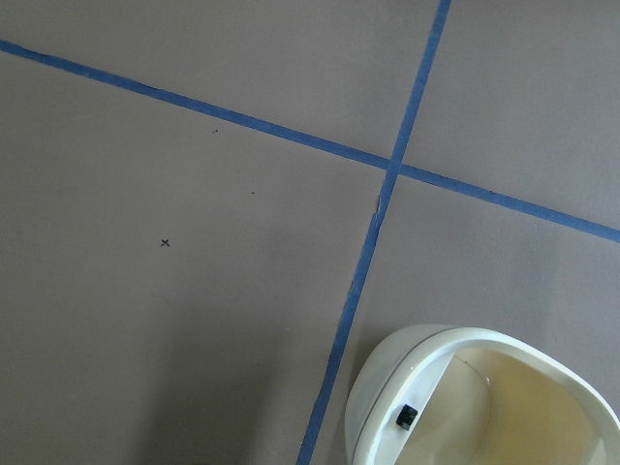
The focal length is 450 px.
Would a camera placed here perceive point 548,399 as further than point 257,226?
No

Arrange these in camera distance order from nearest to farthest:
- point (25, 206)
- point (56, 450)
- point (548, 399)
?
point (548, 399) < point (56, 450) < point (25, 206)

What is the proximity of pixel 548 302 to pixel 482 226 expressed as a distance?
8.5 cm

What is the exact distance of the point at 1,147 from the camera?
1.305 ft

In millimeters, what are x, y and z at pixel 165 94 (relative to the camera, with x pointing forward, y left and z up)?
(405, 132, 124)

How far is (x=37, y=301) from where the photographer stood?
0.379 meters

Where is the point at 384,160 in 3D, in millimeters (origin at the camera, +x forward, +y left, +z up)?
(398, -65, 63)

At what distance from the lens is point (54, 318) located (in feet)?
1.238

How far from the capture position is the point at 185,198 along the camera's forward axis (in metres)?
0.392

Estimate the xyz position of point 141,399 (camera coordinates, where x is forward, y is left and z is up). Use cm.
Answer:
(36.9, 14.0, -13.9)

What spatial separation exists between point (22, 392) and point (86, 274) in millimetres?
108

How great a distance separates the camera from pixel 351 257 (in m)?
0.386

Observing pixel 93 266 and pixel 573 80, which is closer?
pixel 93 266

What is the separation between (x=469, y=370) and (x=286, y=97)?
284 millimetres

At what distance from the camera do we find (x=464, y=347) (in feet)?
0.796

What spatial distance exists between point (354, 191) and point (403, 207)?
4.6 cm

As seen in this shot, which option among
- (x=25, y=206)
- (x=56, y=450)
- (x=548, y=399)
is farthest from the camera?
(x=25, y=206)

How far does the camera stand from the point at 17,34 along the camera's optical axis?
414 millimetres

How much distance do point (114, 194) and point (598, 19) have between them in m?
0.474

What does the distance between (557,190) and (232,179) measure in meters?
0.288

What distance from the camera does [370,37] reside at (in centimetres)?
41.5

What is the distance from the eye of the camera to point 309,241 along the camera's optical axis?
0.388m
